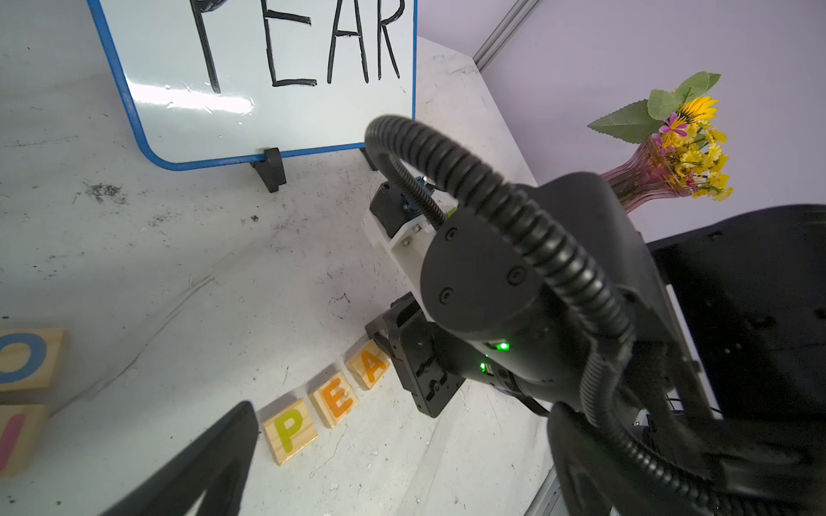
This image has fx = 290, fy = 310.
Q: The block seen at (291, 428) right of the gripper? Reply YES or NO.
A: NO
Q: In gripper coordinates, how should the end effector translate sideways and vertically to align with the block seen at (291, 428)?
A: 8.4 cm to the left and 11.2 cm down
